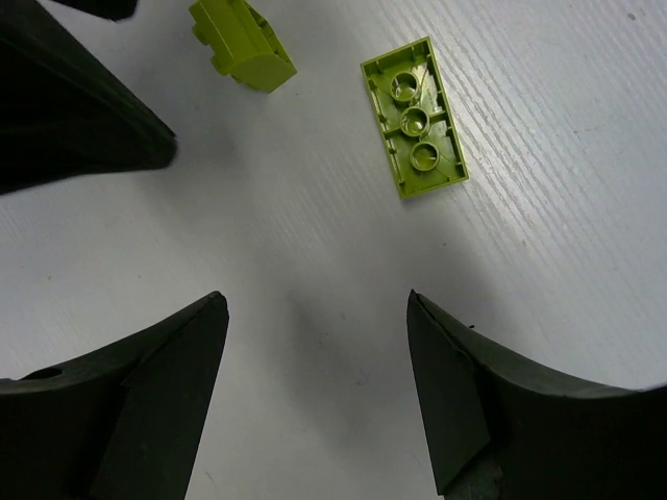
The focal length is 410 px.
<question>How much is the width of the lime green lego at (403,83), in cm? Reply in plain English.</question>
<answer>From the image, the width of the lime green lego at (403,83) is estimated at 3.2 centimeters.</answer>
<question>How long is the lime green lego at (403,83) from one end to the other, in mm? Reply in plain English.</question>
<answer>Taking its longest dimension, the lime green lego at (403,83) measures about 63 millimeters.</answer>
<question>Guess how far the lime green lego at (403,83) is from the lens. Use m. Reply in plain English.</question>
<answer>From where the picture was taken, the lime green lego at (403,83) is about 0.188 meters away.</answer>
